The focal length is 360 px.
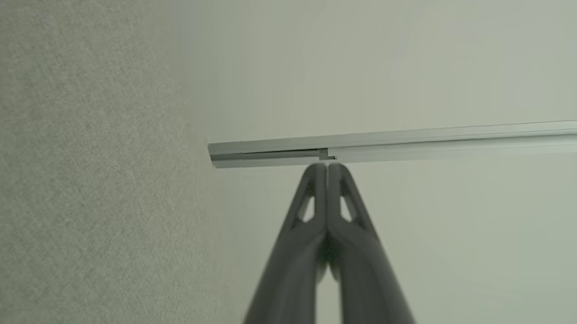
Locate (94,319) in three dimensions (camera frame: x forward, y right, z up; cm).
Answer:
(23.0, -11.4, -9.3)

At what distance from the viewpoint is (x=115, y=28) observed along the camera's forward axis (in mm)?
270

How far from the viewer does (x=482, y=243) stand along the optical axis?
0.751 metres

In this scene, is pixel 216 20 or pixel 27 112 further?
pixel 216 20

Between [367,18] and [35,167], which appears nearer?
[35,167]

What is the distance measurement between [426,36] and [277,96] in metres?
0.296

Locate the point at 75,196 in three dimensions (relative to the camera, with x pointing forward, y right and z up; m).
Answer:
(0.223, -0.121, -0.019)

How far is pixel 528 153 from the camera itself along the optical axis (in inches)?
25.63

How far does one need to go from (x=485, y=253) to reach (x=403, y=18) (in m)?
0.541

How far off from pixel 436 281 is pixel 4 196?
0.825 m

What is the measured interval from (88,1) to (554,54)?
0.712 metres

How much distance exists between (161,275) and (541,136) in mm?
680

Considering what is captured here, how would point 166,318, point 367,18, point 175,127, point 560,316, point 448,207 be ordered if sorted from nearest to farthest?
point 166,318 → point 175,127 → point 367,18 → point 448,207 → point 560,316

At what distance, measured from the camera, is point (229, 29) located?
0.658 m

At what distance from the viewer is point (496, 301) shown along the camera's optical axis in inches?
32.02

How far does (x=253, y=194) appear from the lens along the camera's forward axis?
2.587 ft

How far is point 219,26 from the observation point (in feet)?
2.158

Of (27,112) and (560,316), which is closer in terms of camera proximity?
(27,112)

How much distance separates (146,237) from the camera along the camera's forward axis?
0.287 meters

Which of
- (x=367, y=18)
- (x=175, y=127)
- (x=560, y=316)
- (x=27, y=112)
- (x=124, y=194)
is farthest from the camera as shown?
(x=560, y=316)

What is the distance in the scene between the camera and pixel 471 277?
790 millimetres

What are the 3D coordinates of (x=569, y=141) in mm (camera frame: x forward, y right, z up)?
(616, 533, 39)

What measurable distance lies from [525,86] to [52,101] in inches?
28.32
